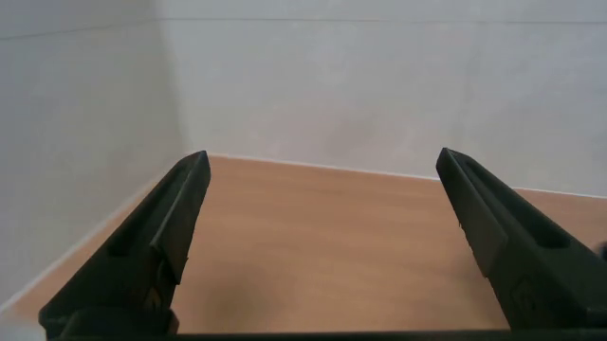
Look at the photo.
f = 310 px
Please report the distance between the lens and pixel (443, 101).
The camera is 76.3 centimeters from pixel (443, 101).
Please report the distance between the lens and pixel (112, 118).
The camera is 69.9 centimeters from pixel (112, 118).
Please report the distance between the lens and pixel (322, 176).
The camera is 88.6 centimeters from pixel (322, 176).
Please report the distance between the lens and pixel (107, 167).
The camera is 70.6 centimeters from pixel (107, 167).
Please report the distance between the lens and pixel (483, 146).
The camera is 80.4 centimeters from pixel (483, 146).
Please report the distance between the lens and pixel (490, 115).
The camera is 75.8 centimeters from pixel (490, 115).
